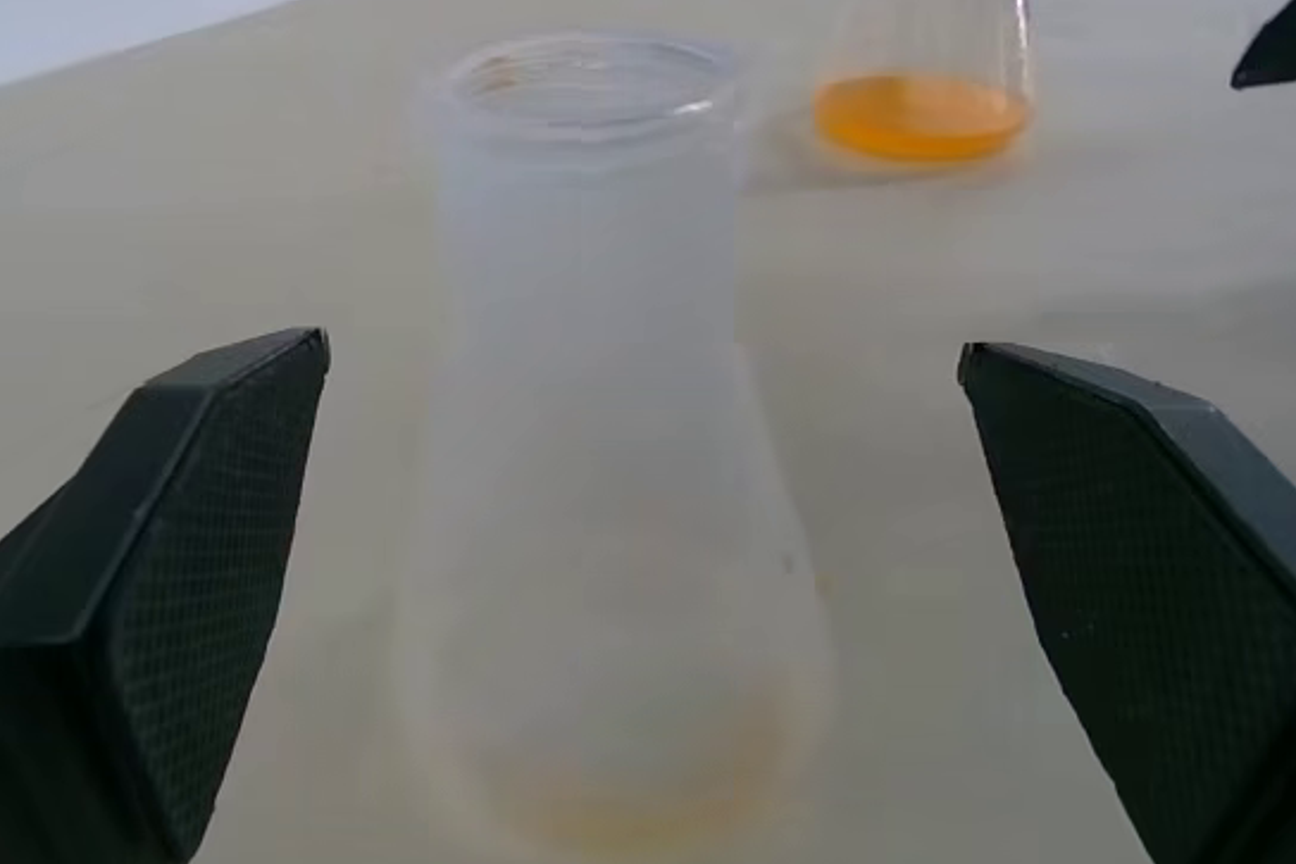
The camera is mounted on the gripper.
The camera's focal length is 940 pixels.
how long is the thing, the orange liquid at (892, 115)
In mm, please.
89 millimetres.
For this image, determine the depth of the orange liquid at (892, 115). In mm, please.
404 millimetres.
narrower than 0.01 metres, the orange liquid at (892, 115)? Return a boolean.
False
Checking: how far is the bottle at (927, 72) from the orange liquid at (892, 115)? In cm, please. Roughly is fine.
2 centimetres.
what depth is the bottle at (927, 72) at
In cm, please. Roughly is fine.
40 centimetres.
